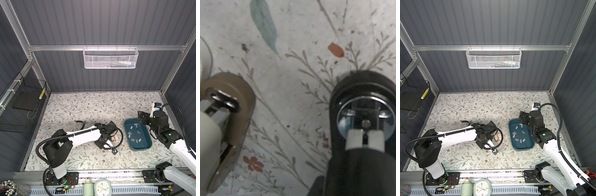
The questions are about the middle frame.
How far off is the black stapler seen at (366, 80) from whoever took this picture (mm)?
Around 98 mm.
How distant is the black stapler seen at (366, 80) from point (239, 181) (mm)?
Around 127 mm.
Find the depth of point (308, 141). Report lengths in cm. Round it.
Around 14 cm.
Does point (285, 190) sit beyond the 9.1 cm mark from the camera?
Yes.
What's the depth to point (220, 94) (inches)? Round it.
Around 5 in.
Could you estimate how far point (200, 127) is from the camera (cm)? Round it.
Around 11 cm.
